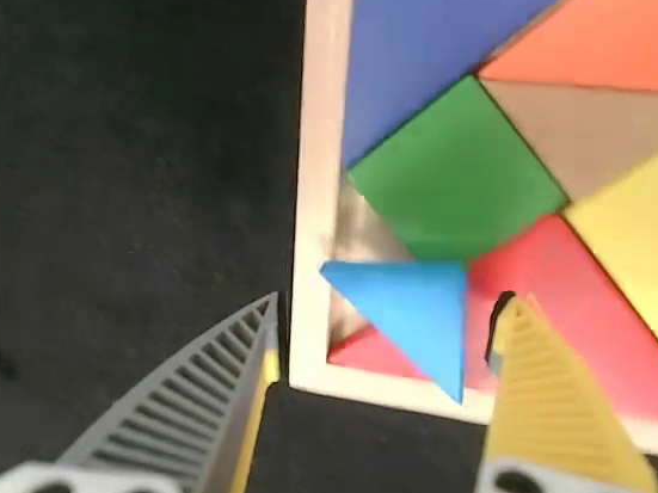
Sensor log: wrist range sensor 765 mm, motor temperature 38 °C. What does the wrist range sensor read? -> 765 mm
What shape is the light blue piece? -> The light blue piece is a triangle.
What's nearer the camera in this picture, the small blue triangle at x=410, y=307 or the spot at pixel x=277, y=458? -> The small blue triangle at x=410, y=307.
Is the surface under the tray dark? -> Yes, the surface under the tray is dark.
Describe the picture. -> A gripper is over the corner of a pale wooden tray of colourful flat puzzle pieces, with a light blue piece lying out of place on top, on a dark surface.
